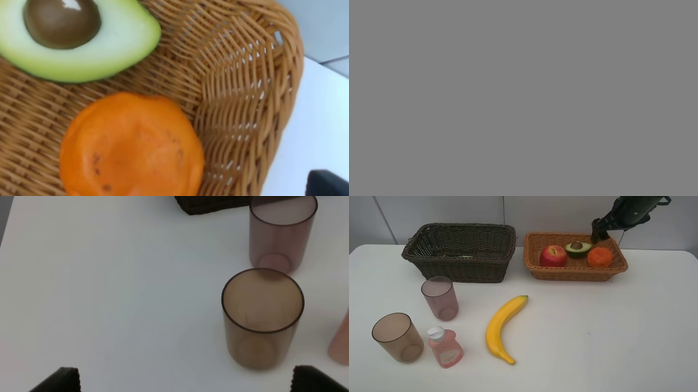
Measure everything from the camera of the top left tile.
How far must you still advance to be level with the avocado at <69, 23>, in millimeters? ~97 mm
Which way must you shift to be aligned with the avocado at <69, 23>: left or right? left
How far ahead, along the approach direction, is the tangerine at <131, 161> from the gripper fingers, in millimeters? ~62 mm
